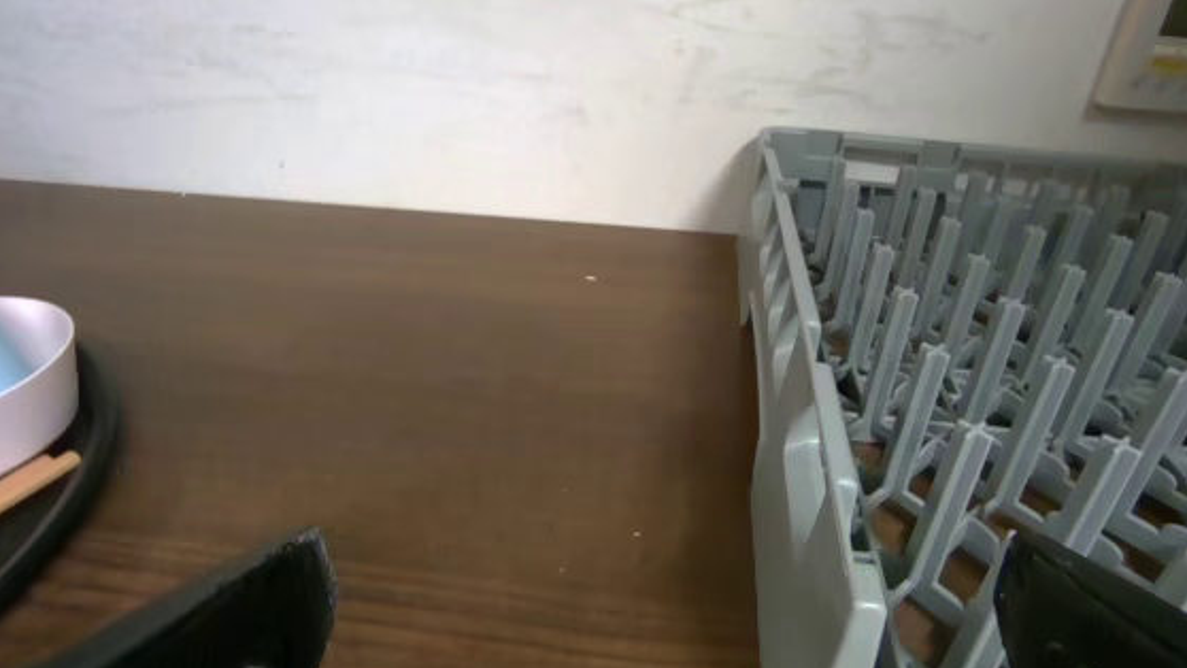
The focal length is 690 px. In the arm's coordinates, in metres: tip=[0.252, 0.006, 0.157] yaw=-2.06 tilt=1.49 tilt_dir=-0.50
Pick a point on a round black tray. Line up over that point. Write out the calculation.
Round black tray: pixel (26, 535)
Going straight down, the gripper lands: below the picture
Error right in the picture ≈ -0.257 m
Error up in the picture ≈ 0.141 m
Picture right, in the arm's axes = (cos(yaw), sin(yaw)) = (cos(-2.06), sin(-2.06)) = (-0.470, -0.883)
Picture up, in the arm's axes = (-sin(yaw), cos(yaw)) = (0.883, -0.470)
Move = error right × picture right + error up × picture up = -0.257 × (-0.470, -0.883) + 0.141 × (0.883, -0.470) = (0.245, 0.161) m
New position = tip + move = (0.252, 0.006) + (0.245, 0.161) = (0.497, 0.167) m
Length of the move = √(0.245² + 0.161²) = 0.293 m
Lined up already (within 0.02 m)? 0.293 ≥ 0.02, so no
